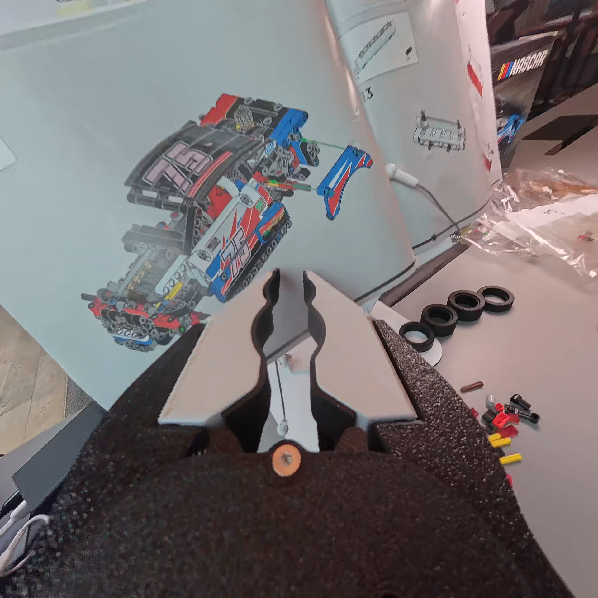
1. In terms of distance to the camera, which is greater: the dark box located at (x=533, y=64) or the car located at (x=207, y=220)?
The dark box.
2. Estimate how far pixel (x=489, y=317) lies from the car located at (x=207, y=220) in the physical scene. Answer in centimeters.
37.9 centimeters.
3. depth of the bench located at (x=517, y=339)
Answer in centimeters.
31.2 centimeters.
